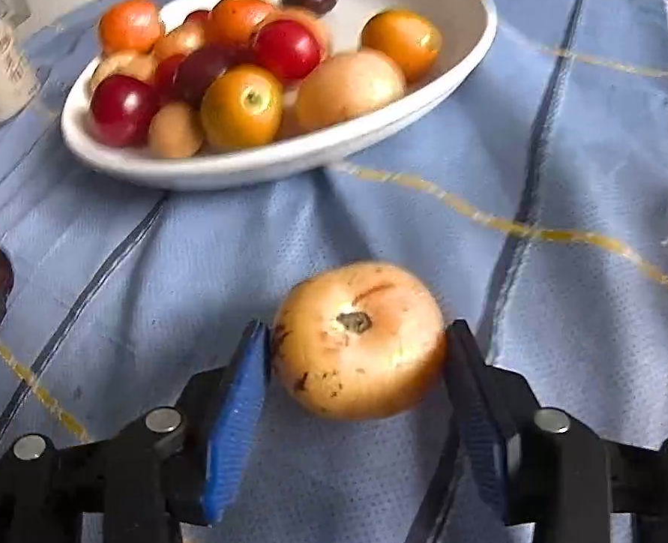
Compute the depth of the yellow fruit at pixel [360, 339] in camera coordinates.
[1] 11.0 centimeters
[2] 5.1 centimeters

[1] 11.0 centimeters

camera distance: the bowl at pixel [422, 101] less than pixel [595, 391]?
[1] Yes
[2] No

[2] No

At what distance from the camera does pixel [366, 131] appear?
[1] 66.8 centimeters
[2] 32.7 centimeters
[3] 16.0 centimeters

[3] 16.0 centimeters

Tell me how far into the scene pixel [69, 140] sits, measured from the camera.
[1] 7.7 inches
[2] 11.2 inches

[1] 7.7 inches

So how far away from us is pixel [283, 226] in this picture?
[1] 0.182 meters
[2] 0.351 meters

[1] 0.182 meters

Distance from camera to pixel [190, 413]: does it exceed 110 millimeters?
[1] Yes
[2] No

[2] No

